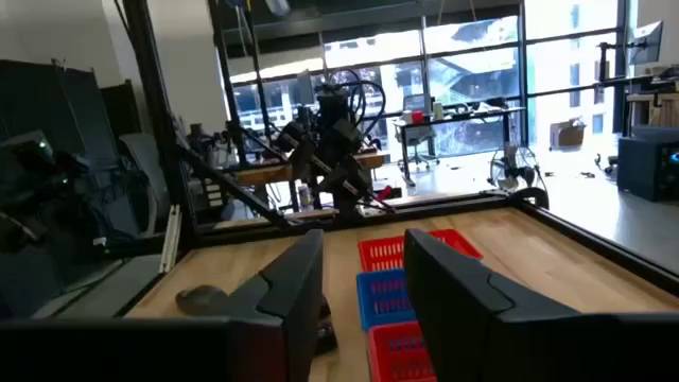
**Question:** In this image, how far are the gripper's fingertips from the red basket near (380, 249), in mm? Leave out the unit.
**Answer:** 442

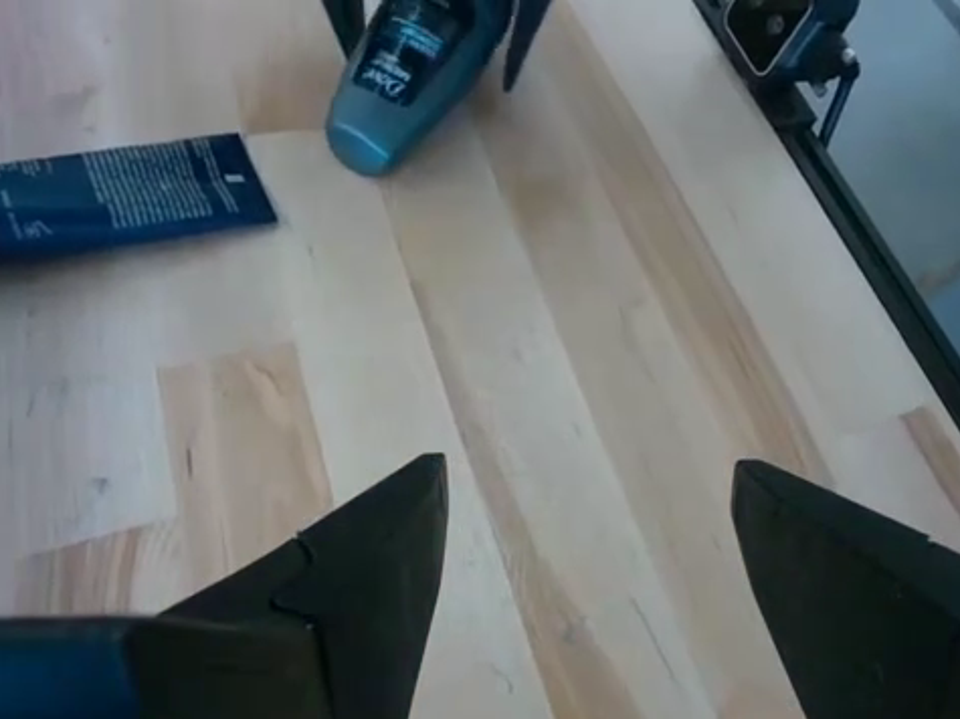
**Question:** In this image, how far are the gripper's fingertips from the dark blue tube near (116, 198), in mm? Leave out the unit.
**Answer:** 196

